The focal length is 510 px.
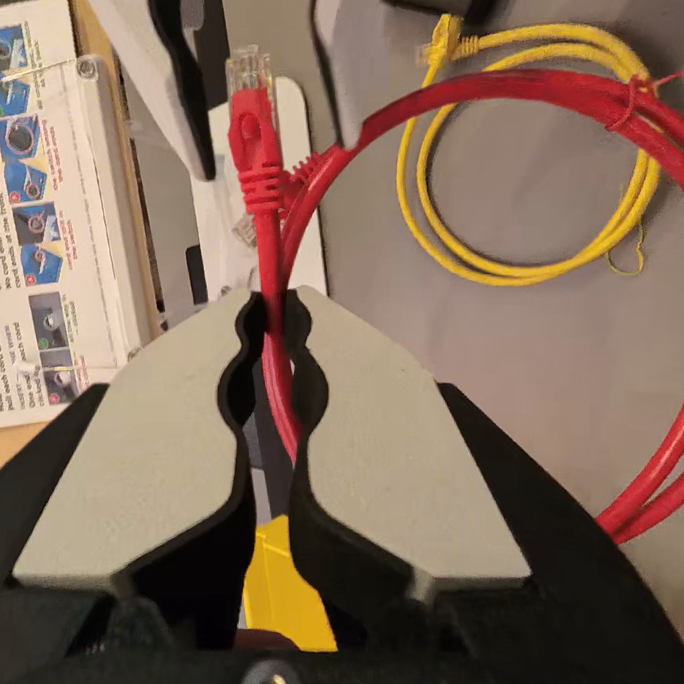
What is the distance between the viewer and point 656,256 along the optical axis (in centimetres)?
31.3

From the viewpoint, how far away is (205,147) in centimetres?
12.4

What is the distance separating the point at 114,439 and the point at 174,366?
0.068ft

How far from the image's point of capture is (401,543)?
0.068 m

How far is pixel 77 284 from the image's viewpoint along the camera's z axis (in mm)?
339

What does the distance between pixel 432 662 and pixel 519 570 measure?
0.019 m

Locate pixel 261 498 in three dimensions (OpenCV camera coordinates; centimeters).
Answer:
(-9.9, 17.9, 57.4)

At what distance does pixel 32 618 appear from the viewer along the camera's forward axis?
54mm

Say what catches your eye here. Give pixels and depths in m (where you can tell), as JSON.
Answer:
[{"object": "grey bench", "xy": [590, 355], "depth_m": 0.344}, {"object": "yellow ethernet cord", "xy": [524, 150]}, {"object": "clear plug", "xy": [248, 71]}]

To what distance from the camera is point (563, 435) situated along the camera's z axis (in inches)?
14.36

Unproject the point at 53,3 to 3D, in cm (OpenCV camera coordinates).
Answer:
(-19.1, -22.0, 30.8)

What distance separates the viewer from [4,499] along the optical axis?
0.066 m

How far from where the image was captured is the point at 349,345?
105 millimetres
